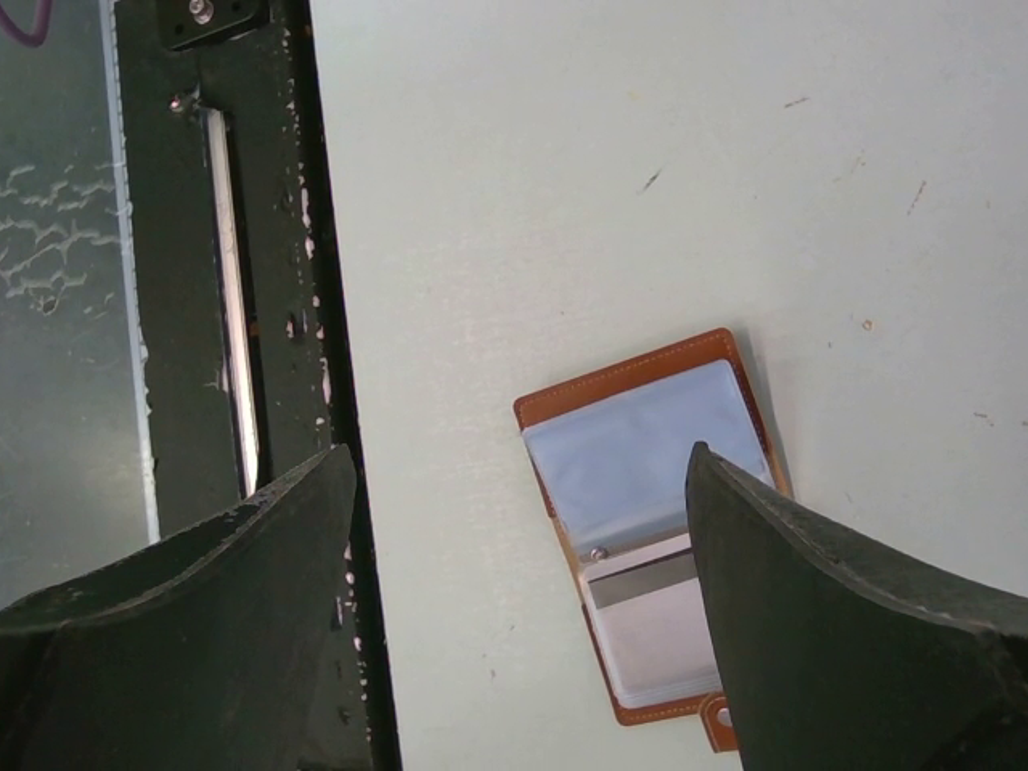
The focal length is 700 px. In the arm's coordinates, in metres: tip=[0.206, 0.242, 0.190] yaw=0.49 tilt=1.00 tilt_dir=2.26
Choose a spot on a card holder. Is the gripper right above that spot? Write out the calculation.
Card holder: pixel (615, 424)
Where the gripper would land: (623, 451)
Gap right in the image ~ -0.003 m
Gap up in the image ~ 0.012 m
Image right, in the arm's axes = (cos(yaw), sin(yaw)) = (cos(0.49), sin(0.49)) = (0.882, 0.471)
Image up, in the arm's axes = (-sin(yaw), cos(yaw)) = (-0.471, 0.882)
Move = gap right * image right + gap up * image up = -0.003 * (0.882, 0.471) + 0.012 * (-0.471, 0.882) = (-0.008, 0.009) m
Goal = tip + move = (0.206, 0.242) + (-0.008, 0.009) = (0.198, 0.251) m
Length of the move = sqrt((-0.008)**2 + 0.009**2) = 0.012 m
Lined up (within 0.02 m)? 0.012 < 0.02, so yes
